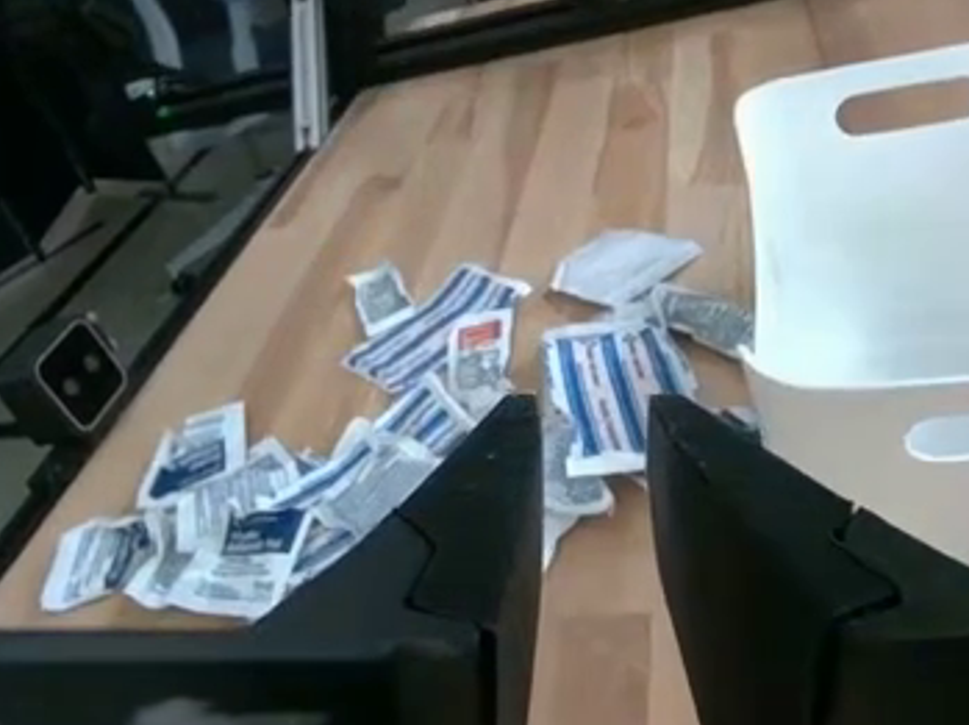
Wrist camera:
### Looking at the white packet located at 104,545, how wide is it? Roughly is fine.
Close to 4 cm.

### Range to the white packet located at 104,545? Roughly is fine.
37 cm or so.

